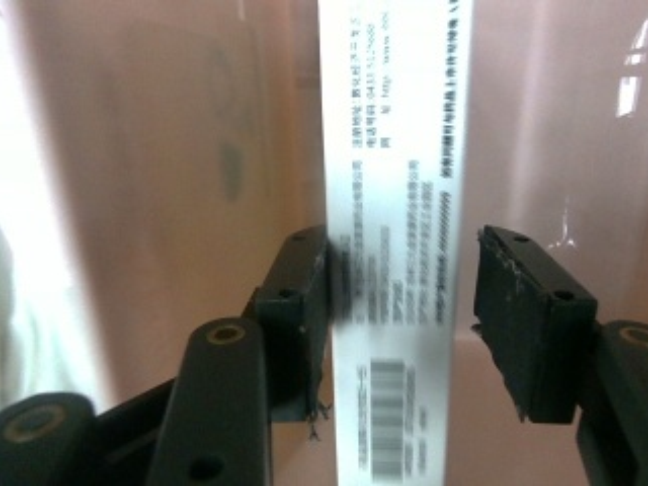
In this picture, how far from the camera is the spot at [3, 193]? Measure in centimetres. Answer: The camera is 23.8 cm from the spot at [3, 193].
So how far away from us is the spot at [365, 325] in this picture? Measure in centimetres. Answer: It's 9.9 cm away.
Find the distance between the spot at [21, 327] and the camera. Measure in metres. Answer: I'd estimate 0.277 m.
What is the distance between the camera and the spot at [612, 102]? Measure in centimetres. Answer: 17.0 cm or so.
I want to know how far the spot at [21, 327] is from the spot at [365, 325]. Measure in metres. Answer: I'd say 0.262 m.
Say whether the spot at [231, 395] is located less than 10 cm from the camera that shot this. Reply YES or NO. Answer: YES
